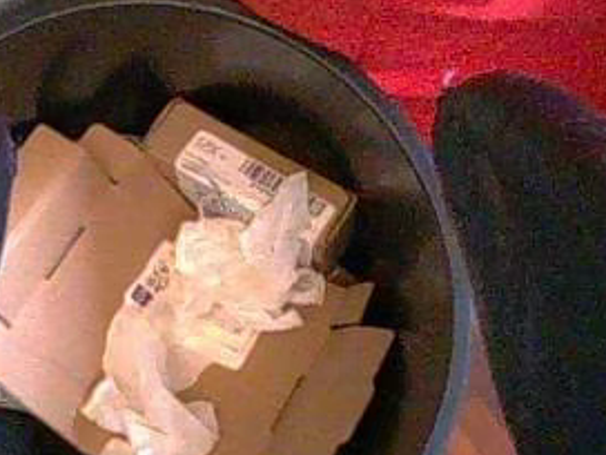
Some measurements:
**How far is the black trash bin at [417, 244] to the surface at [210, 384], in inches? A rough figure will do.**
Around 5 inches, point to point.

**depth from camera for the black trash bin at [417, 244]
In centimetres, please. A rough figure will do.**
42 centimetres or so.

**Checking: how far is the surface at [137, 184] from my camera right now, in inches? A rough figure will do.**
Roughly 19 inches.

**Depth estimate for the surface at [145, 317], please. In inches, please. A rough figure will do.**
Maybe 18 inches.

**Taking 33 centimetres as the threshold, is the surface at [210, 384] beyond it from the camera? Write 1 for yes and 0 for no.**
1

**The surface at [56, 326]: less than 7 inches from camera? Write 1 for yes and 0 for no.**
0

